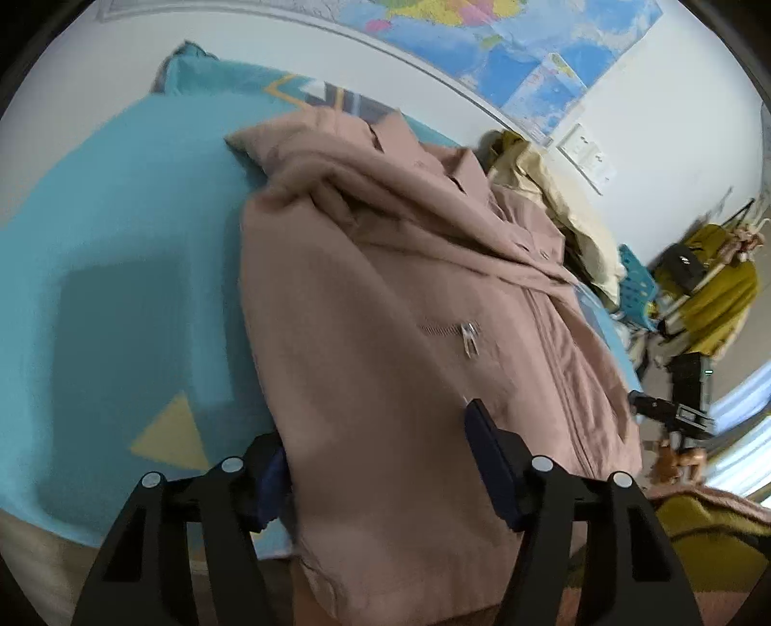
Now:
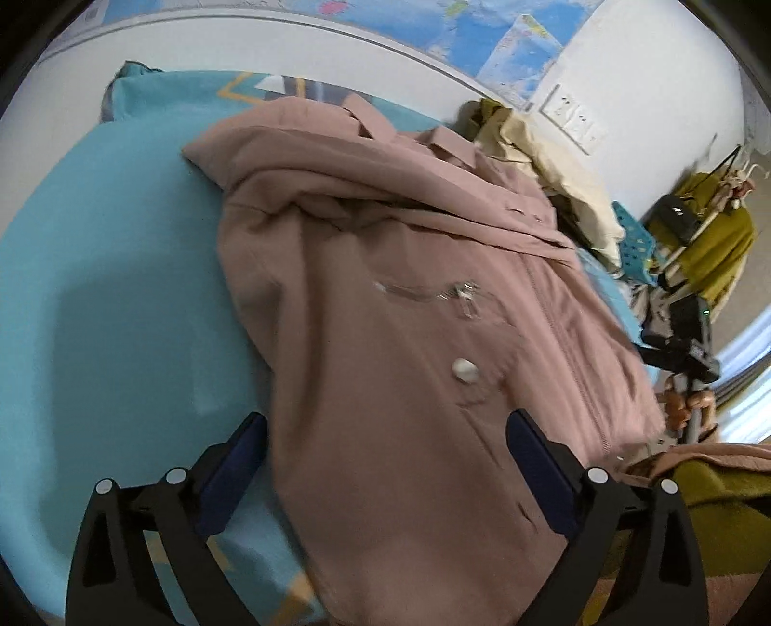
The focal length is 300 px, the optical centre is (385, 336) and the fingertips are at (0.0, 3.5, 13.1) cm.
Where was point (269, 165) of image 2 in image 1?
[302, 166]
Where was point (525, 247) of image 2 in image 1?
[529, 281]
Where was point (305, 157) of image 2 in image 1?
[337, 163]
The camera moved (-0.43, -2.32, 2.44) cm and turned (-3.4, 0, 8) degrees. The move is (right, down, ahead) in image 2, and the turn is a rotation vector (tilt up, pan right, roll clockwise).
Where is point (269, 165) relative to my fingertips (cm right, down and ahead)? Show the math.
Match in image 1: (302, 166)
Lens distortion: too large to triangulate
Depth by eye ≈ 16.1 cm
Right of the camera ≈ -7.5 cm
Down from the camera ≈ -11.2 cm
From the fingertips = (right, down, depth) - fingertips = (-7.5, -11.2, 16.1) - (0.0, 3.5, 13.1) = (-7.5, -14.7, 3.0) cm
Would closing now pinch that exact spot? no
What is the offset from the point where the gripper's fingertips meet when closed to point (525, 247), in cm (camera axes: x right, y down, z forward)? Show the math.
Match in image 1: (529, 281)
Lens distortion: too large to triangulate
Depth by eye ≈ 28.6 cm
Right of the camera ≈ 14.9 cm
Down from the camera ≈ -9.6 cm
From the fingertips = (right, down, depth) - fingertips = (14.9, -9.6, 28.6) - (0.0, 3.5, 13.1) = (14.9, -13.1, 15.5) cm
Would closing now pinch that exact spot? no
